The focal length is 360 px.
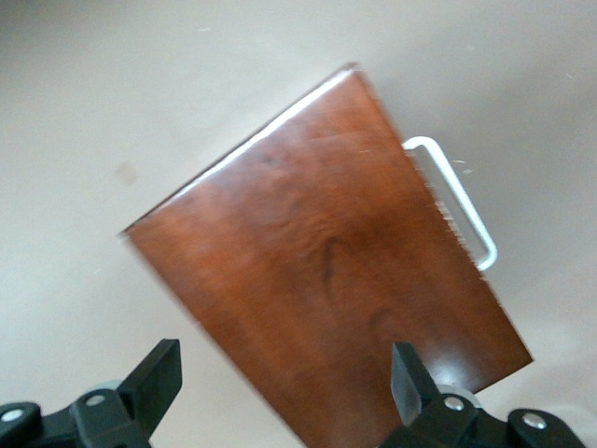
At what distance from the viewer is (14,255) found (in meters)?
0.558

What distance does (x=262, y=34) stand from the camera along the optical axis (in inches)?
18.72

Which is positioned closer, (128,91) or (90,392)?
(90,392)

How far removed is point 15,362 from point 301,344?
1.826ft

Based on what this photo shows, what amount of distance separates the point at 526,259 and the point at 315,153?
430mm

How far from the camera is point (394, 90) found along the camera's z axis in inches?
19.34

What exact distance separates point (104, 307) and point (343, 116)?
501mm

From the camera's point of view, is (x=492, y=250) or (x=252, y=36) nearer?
(x=492, y=250)

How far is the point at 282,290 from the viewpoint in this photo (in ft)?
1.128

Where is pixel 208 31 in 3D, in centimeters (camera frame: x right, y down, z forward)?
(-12.3, -26.0, 47.5)

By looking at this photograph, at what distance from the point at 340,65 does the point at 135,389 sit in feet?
1.536

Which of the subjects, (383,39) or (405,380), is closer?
(405,380)

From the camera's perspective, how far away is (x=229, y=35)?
0.476 m

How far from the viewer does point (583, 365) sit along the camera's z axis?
60.1 centimetres

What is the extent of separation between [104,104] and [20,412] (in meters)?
0.497

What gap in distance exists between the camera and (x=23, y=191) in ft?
1.744

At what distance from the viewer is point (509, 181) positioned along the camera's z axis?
20.59 inches

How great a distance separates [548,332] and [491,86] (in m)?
0.404

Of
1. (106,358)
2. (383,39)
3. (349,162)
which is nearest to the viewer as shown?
(349,162)

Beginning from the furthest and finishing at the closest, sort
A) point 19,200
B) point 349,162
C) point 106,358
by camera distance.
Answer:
point 106,358 → point 19,200 → point 349,162

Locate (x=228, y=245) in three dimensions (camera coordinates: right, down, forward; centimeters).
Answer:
(-6.7, 1.6, 33.3)

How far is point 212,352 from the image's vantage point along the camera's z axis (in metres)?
0.601

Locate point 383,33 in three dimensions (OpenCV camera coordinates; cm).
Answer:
(10.9, -25.7, 47.3)
